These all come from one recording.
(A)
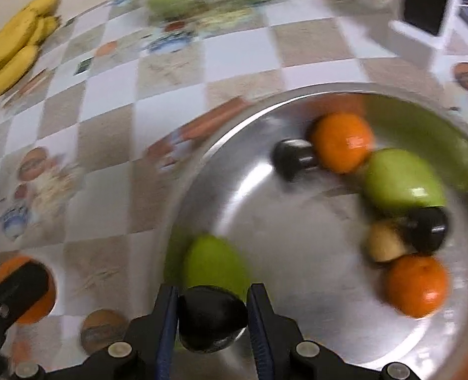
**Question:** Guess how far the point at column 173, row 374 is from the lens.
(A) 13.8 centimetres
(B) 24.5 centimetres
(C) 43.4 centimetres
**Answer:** (A)

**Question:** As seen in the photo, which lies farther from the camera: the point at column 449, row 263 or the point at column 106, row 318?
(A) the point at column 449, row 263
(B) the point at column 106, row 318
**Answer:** (B)

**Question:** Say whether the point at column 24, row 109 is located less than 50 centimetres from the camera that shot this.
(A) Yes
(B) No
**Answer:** (A)

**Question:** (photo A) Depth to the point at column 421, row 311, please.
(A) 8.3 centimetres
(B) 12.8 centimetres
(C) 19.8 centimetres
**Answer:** (B)

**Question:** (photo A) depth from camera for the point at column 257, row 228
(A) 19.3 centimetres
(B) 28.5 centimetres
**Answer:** (A)

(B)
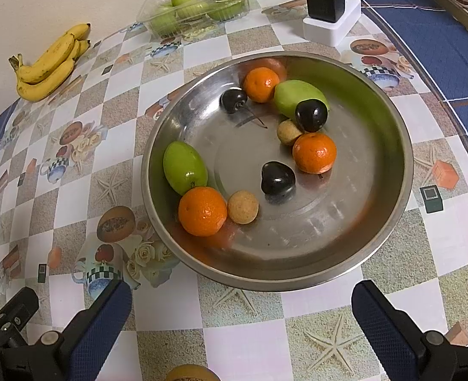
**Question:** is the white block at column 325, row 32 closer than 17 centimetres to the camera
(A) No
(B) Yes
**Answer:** (A)

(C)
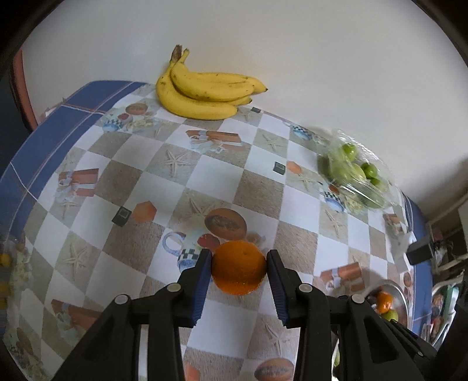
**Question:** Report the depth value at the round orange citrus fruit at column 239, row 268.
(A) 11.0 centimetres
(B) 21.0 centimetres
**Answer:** (A)

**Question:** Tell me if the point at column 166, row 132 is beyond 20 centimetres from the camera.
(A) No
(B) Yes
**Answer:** (B)

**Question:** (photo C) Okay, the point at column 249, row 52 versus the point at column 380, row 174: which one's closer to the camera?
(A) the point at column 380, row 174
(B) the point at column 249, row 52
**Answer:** (B)

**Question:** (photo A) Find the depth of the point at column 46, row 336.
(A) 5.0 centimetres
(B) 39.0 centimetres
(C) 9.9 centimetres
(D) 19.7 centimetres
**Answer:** (D)

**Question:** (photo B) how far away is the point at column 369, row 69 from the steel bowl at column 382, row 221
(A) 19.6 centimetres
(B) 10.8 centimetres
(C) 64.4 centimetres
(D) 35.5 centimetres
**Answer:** (A)

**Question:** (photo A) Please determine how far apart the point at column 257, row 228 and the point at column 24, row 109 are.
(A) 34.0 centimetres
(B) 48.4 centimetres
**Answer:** (A)

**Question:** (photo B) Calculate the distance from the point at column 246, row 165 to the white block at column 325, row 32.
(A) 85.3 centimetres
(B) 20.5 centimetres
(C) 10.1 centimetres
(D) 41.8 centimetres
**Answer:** (B)

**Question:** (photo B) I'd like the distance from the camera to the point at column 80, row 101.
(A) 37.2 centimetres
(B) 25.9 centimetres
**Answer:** (A)

